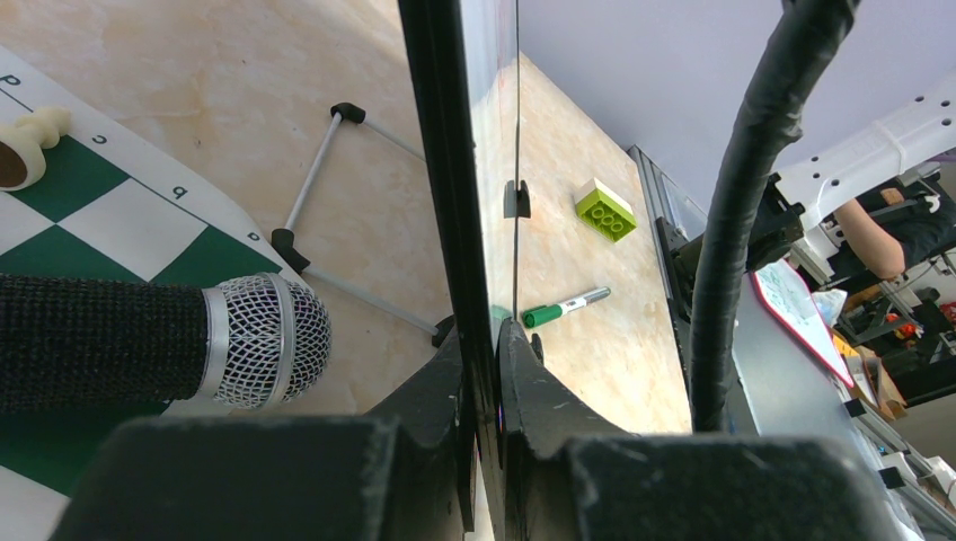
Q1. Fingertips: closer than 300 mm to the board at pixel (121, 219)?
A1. yep

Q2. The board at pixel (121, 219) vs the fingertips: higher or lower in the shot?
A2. higher

